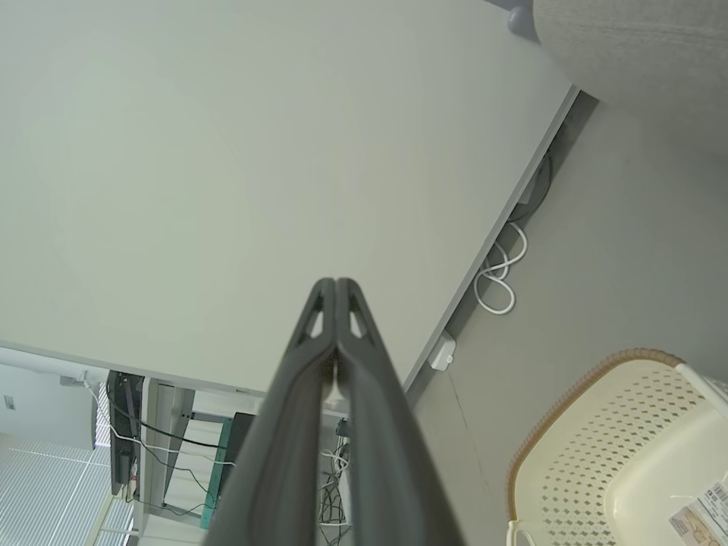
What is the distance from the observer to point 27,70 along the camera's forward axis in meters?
0.53

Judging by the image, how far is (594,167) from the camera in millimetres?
672

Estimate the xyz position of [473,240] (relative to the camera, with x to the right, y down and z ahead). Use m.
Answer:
(0.230, -0.071, 0.797)

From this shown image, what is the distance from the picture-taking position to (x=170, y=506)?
155.5 centimetres

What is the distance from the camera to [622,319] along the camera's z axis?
0.56m

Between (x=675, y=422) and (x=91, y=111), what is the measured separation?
0.94 meters

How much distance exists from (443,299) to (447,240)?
0.16 meters

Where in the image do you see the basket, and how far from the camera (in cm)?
[622, 447], 46.5 cm

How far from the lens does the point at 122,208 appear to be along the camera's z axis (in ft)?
2.20

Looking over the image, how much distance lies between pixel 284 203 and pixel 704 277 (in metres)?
0.64

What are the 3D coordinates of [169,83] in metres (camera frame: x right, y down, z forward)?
(-0.318, -0.310, 0.576)

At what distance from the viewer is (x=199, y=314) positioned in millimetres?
819

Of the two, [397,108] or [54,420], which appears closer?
[397,108]

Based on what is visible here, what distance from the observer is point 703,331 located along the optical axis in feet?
1.49

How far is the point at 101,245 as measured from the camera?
704 mm

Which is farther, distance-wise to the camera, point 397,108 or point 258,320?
point 258,320

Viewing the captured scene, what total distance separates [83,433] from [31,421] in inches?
5.78

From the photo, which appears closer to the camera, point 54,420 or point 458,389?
point 458,389
